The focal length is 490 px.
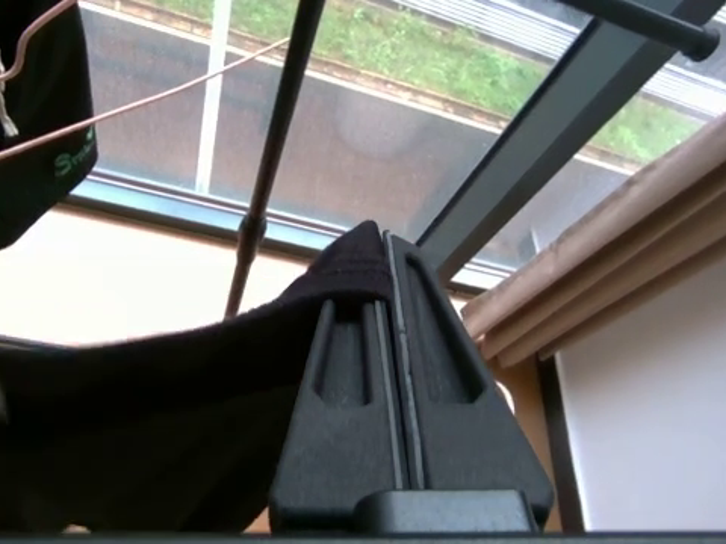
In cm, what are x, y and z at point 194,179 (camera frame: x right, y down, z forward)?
(-47.1, -26.1, 135.8)

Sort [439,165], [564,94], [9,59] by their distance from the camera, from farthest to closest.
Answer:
1. [439,165]
2. [564,94]
3. [9,59]

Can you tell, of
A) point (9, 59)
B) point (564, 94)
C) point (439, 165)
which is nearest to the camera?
point (9, 59)

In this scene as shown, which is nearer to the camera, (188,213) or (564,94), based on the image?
(564,94)

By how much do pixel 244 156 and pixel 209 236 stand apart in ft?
0.829

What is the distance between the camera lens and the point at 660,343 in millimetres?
1126

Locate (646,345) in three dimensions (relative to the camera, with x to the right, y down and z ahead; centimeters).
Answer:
(65.2, 16.8, 115.6)

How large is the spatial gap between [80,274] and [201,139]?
45.1 cm

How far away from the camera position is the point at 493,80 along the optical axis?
3.451 feet

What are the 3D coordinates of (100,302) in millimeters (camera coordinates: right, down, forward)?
(-644, 75, 1181)

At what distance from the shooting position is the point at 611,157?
107.0cm

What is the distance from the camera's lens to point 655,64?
76.8cm

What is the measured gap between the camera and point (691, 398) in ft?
3.464

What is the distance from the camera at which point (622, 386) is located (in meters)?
1.201

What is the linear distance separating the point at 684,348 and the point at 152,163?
1.348m

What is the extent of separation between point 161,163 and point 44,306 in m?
0.459

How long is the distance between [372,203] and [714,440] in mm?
962

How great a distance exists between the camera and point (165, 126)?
1.192 meters

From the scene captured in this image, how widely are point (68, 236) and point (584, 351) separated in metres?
1.358

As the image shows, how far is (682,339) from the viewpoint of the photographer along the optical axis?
42.56 inches

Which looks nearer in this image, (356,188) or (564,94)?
(564,94)

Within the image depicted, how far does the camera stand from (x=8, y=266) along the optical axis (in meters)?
1.131

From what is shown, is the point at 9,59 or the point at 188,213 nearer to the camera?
the point at 9,59
